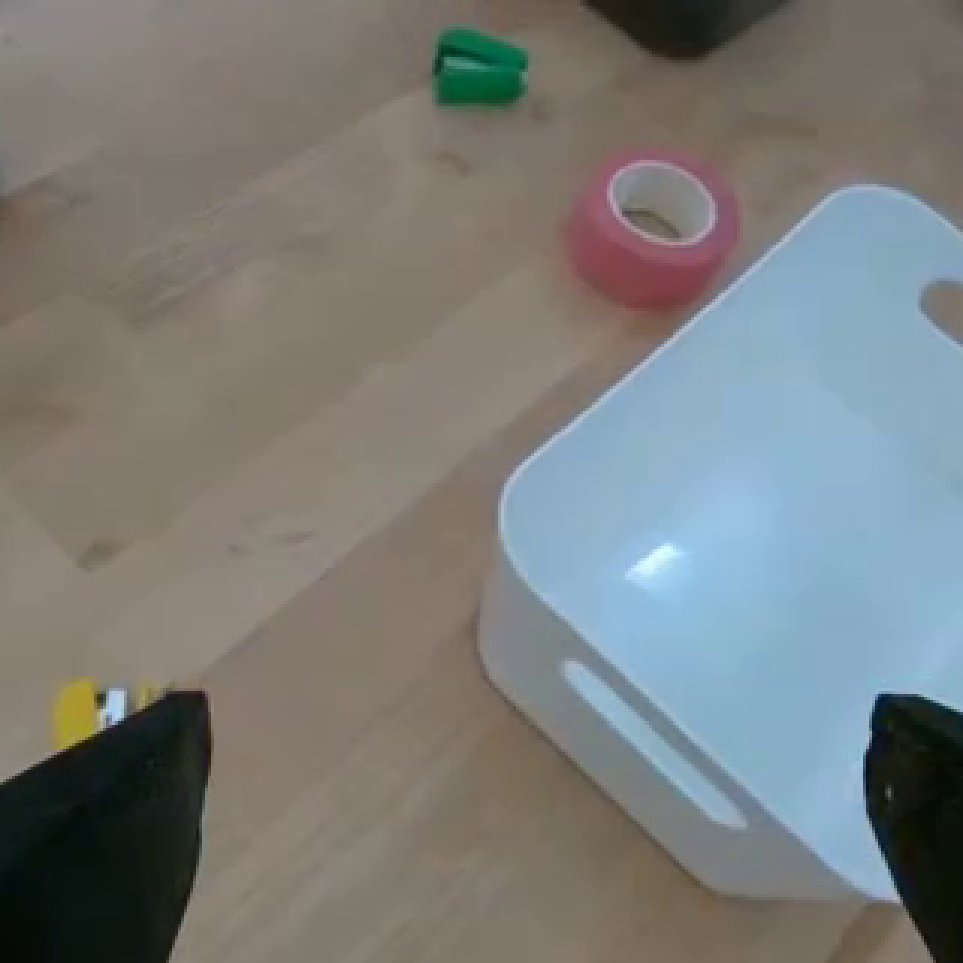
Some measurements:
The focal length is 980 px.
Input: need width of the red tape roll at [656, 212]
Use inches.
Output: Around 2.2 inches across.
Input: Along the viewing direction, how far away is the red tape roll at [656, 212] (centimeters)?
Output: Around 38.2 centimeters.
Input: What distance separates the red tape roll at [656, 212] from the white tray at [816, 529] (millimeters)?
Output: Around 140 millimeters, point to point.
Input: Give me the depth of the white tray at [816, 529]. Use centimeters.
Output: Roughly 34.4 centimeters from the viewpoint.
